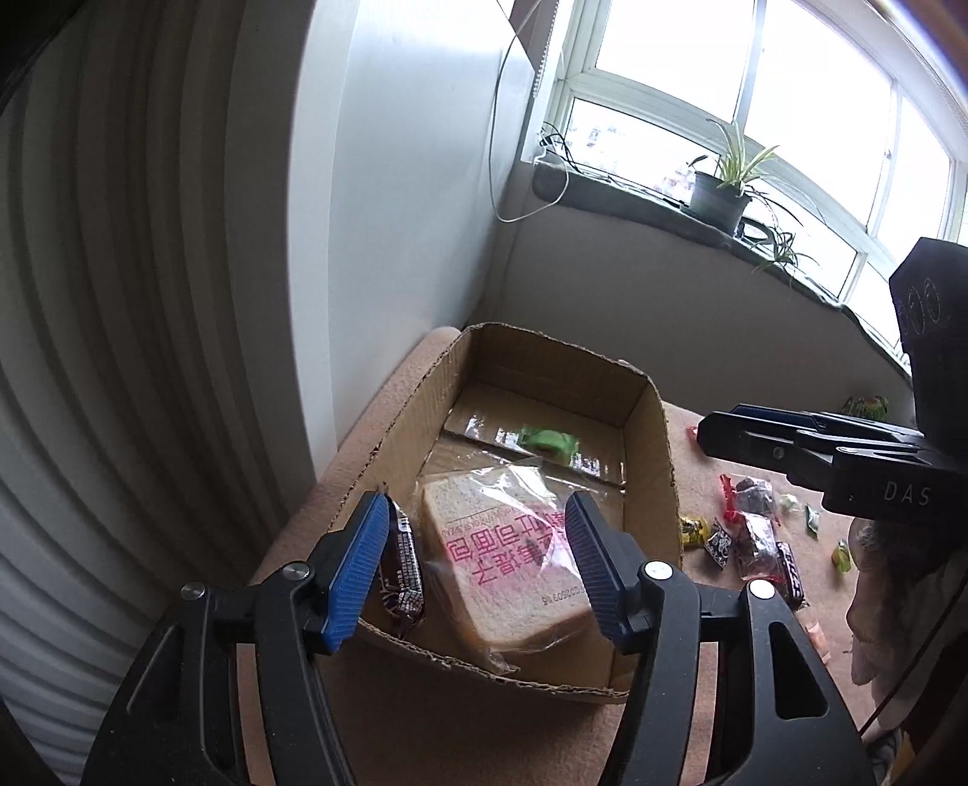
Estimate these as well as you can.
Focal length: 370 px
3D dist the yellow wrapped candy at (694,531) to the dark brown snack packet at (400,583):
228 mm
